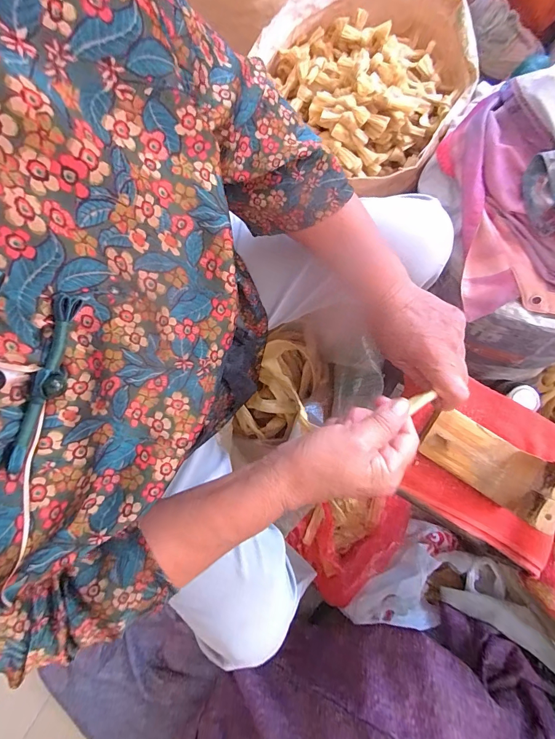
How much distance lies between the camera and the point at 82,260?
0.15m

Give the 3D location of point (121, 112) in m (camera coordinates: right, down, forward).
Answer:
(-0.072, -0.118, 0.147)

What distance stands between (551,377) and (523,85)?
616 mm

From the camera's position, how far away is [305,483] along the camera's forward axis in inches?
10.20

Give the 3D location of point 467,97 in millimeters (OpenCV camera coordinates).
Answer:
(268, -390, 471)

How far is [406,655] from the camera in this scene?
1.688 ft

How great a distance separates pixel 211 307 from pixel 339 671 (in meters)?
0.61

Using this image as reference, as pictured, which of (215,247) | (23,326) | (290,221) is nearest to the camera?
(23,326)

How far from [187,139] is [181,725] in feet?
3.30

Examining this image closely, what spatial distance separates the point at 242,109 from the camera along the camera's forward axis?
0.753ft

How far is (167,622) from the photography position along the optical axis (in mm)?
776

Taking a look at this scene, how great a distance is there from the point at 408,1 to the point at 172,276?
2.202 feet

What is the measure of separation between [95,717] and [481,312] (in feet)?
3.49

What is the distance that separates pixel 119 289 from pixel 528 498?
0.39 meters

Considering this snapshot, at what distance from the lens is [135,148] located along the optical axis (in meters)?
0.16

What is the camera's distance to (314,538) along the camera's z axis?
0.77 meters

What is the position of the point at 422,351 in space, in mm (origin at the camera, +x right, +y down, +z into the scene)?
(128, -18, 314)

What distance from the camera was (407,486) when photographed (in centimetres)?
40.6

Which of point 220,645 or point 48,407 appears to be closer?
point 48,407

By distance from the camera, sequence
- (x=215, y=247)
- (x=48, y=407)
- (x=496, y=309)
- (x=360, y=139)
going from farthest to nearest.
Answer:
(x=360, y=139) > (x=496, y=309) > (x=215, y=247) > (x=48, y=407)

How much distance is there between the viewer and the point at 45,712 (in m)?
1.26

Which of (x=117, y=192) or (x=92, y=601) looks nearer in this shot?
(x=117, y=192)

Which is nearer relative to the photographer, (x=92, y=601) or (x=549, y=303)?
(x=92, y=601)
